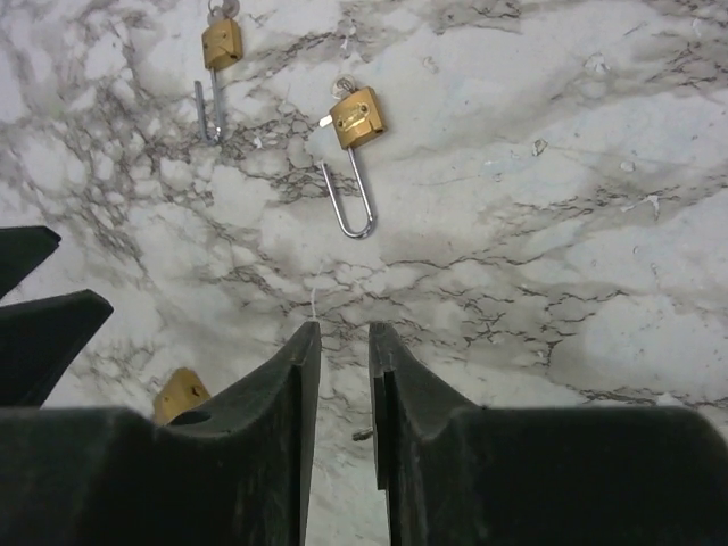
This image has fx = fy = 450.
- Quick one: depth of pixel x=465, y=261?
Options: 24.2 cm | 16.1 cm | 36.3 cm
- 24.2 cm
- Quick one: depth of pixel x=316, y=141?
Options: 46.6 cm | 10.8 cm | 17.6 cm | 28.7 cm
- 28.7 cm
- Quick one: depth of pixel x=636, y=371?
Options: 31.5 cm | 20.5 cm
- 20.5 cm
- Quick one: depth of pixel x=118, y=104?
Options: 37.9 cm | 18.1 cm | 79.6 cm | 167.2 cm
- 37.9 cm
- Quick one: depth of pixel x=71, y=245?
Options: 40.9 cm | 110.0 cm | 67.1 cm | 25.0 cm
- 40.9 cm
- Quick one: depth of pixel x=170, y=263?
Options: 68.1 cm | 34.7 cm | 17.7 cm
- 34.7 cm
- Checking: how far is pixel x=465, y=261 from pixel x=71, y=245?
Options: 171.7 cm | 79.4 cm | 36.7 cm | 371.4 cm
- 36.7 cm
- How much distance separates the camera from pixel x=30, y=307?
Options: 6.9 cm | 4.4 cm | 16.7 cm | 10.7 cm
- 16.7 cm
